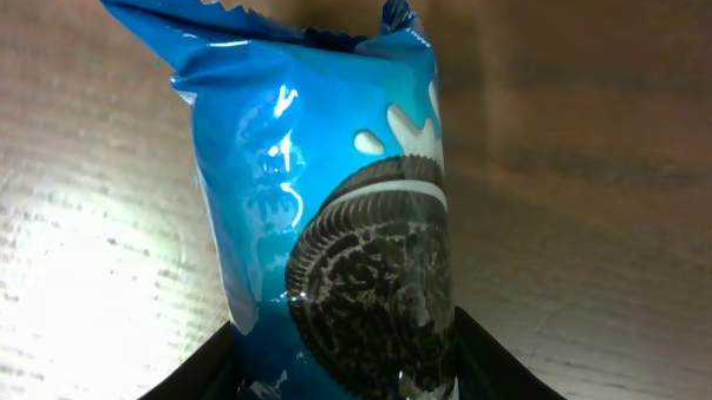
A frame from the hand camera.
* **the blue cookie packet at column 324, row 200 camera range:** 0.061 metres
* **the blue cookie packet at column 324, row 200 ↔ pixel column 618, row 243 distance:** 0.097 metres
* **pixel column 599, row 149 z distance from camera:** 0.107 metres
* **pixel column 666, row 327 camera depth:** 0.119 metres
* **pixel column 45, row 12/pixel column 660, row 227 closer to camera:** pixel column 45, row 12
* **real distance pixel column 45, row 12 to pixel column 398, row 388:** 0.110 metres
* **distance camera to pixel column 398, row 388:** 0.065 metres
